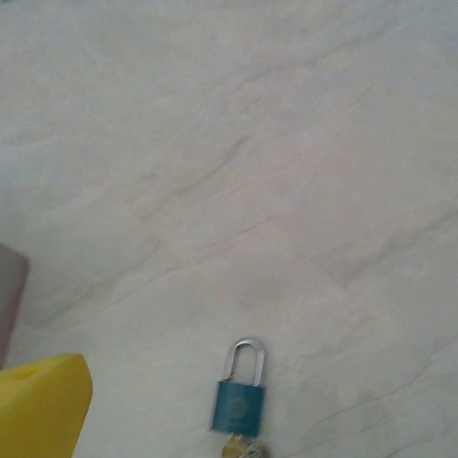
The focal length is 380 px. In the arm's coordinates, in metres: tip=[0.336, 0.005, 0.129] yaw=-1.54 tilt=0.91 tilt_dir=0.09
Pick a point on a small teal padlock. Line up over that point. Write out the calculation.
Small teal padlock: pixel (238, 405)
Going straight down, the gripper lands at: (293, 392)
Offset right in the image ≈ -0.027 m
Offset up in the image ≈ -0.007 m
Image right, in the arm's axes = (cos(yaw), sin(yaw)) = (cos(-1.54), sin(-1.54)) = (0.031, -1.000)
Image up, in the arm's axes = (-sin(yaw), cos(yaw)) = (1.000, 0.031)
Move = offset right × image right + offset up × image up = -0.027 × (0.031, -1.000) + (-0.007) × (1.000, 0.031) = (-0.008, 0.027) m
Target = tip + move = (0.336, 0.005) + (-0.008, 0.027) = (0.328, 0.032) m
Distance to move = √((-0.008)² + 0.027²) = 0.028 m
Lined up before moving (within 0.02 m)? 0.028 ≥ 0.02, so no
